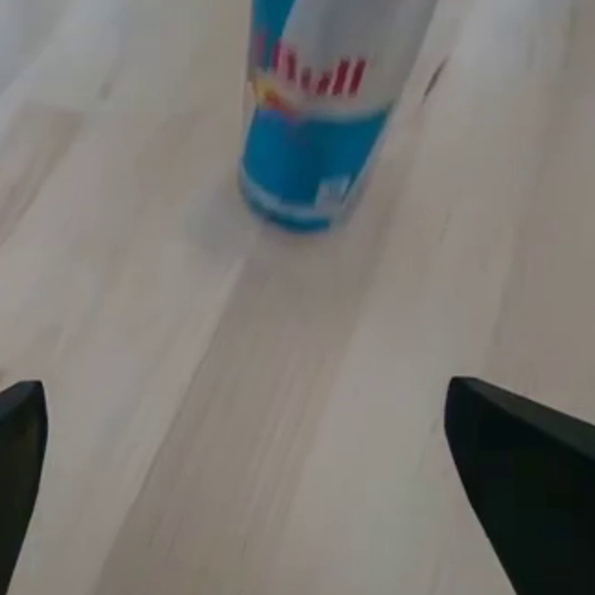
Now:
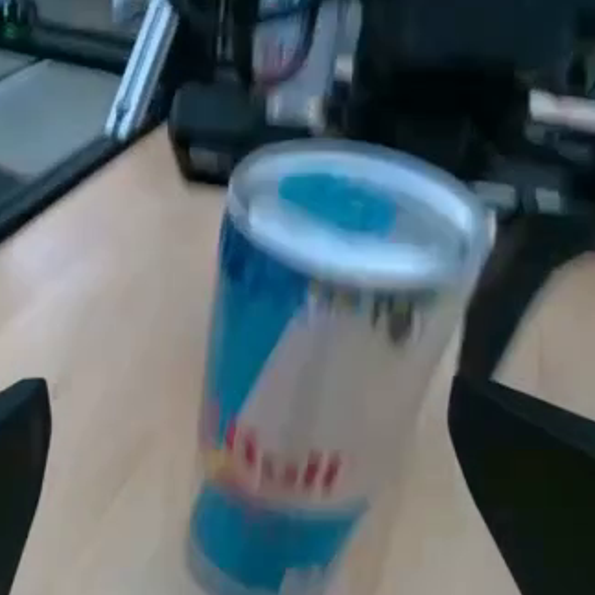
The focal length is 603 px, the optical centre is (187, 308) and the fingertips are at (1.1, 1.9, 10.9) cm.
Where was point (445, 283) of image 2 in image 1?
out of view
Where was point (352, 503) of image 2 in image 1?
[379, 101]
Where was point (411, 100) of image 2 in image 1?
out of view
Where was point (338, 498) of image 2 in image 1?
[364, 95]
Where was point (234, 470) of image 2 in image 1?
[278, 91]
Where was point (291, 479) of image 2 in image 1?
[325, 86]
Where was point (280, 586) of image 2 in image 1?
[316, 200]
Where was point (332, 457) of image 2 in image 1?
[359, 59]
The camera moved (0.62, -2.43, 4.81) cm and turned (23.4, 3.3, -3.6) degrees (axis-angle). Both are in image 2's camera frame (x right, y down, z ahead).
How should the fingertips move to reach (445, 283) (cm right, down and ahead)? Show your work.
Same point in image 1: out of view, so can't triangulate
Estimated depth ≈ 10.9 cm
Right of the camera = (x - centre x) · depth / focal length = (445 - 187) · 10.9 / 603 = 4.7 cm
Down from the camera = (y - centre y) · depth / focal length = (283 - 308) · 10.9 / 603 = -0.5 cm
Offset = (right, down, depth) - fingertips = (4.7, -0.5, 10.9) - (1.1, 1.9, 10.9) = (3.6, -2.4, 0.0) cm
Would the fingertips close on that exact spot? no
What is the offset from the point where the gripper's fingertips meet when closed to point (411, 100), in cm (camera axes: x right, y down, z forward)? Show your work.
Same point in image 1: out of view, so can't triangulate
Estimated depth ≈ 19.7 cm
Right of the camera = (x - centre x) · depth / focal length = (411 - 187) · 19.7 / 603 = 7.3 cm
Down from the camera = (y - centre y) · depth / focal length = (100 - 308) · 19.7 / 603 = -6.8 cm
Offset = (right, down, depth) - fingertips = (7.3, -6.8, 19.7) - (1.1, 1.9, 10.9) = (6.2, -8.7, 8.8) cm
Would the fingertips close on that exact spot? no
